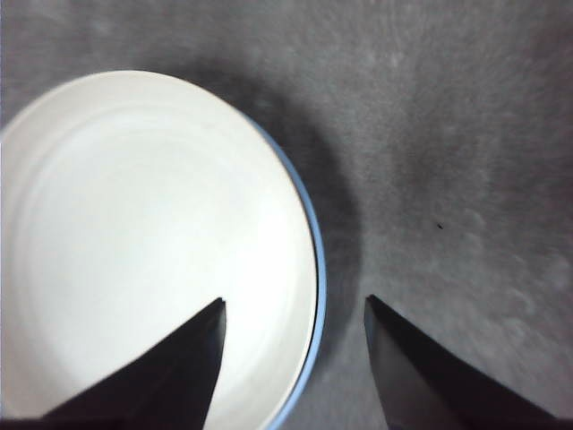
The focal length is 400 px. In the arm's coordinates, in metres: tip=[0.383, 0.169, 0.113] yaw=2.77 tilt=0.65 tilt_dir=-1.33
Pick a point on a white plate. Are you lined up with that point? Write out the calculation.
White plate: pixel (143, 251)
Where the gripper would land if lowered straight down: (359, 297)
Error right in the image: about -0.124 m
Error up in the image: about 0.023 m
Image right, in the arm's axes = (cos(yaw), sin(yaw)) = (cos(2.77), sin(2.77)) = (-0.932, 0.363)
Image up, in the arm's axes = (-sin(yaw), cos(yaw)) = (-0.363, -0.932)
Move = error right * image right + error up * image up = -0.124 * (-0.932, 0.363) + 0.023 * (-0.363, -0.932) = (0.107, -0.066) m
Target = tip + move = (0.383, 0.169) + (0.107, -0.066) = (0.490, 0.103) m
Length of the move = sqrt(0.107^2 + (-0.066)^2) = 0.126 m
Lined up (within 0.02 m)? 0.126 >= 0.02, so no
